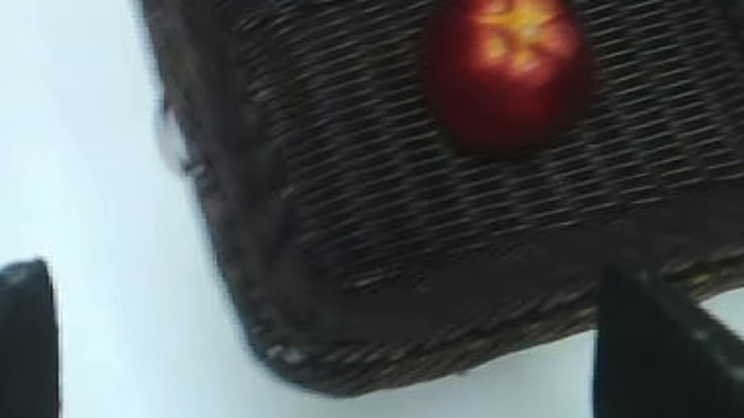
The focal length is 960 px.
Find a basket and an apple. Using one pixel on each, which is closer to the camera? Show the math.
Basket: at (264, 284), depth: about 32.3 cm
Apple: at (506, 61), depth: about 39.9 cm
Depths: 32.3 < 39.9
Closer to the camera: basket
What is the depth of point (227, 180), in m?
0.329
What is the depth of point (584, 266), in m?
0.346
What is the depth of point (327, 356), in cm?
31.9
